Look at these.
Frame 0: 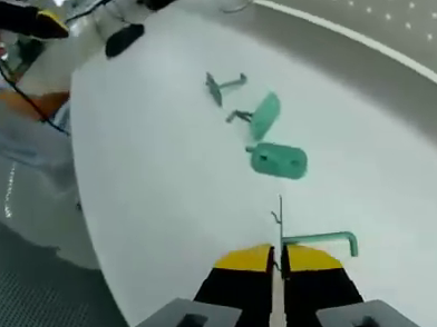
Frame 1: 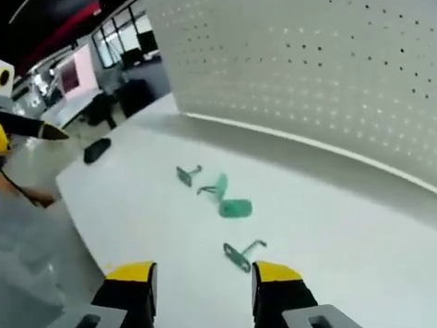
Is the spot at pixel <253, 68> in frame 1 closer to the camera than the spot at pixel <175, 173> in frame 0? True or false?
False

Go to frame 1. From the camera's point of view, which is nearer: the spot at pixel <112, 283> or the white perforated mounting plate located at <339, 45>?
The spot at pixel <112, 283>

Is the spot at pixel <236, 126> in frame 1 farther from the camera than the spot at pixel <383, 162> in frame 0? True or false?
True

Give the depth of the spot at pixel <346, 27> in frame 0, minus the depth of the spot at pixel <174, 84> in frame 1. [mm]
-244 mm

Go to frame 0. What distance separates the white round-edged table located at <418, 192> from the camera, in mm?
About 128 mm

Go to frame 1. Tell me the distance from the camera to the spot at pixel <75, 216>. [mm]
About 311 mm

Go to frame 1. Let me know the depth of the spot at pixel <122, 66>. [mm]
About 2441 mm

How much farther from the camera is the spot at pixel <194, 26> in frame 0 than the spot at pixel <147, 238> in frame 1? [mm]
120 mm

